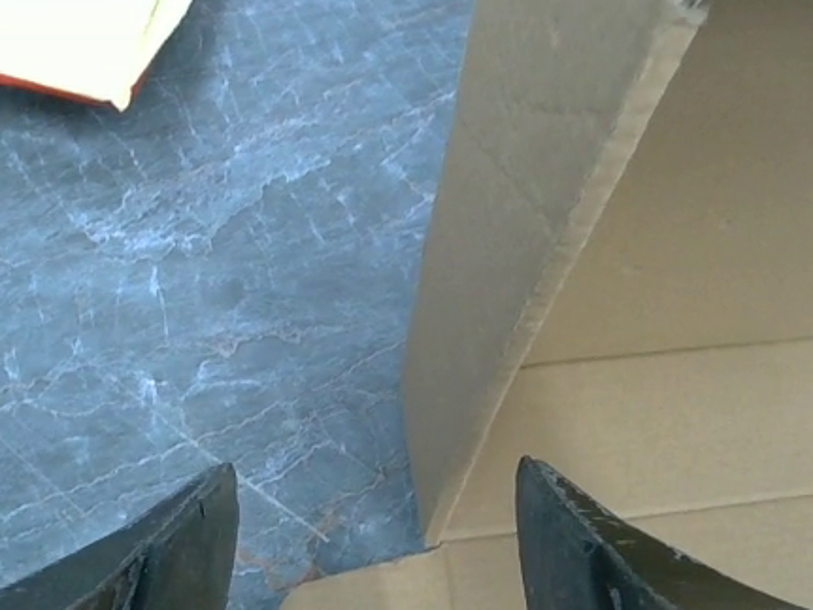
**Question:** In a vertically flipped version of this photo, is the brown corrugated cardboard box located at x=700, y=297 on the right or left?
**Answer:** Right.

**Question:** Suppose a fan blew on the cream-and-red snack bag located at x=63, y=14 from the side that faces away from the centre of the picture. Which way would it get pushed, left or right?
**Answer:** Right.

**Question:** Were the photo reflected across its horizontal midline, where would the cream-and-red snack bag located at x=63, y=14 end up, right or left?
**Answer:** Left.

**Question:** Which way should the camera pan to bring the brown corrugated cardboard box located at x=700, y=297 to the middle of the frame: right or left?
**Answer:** Right.

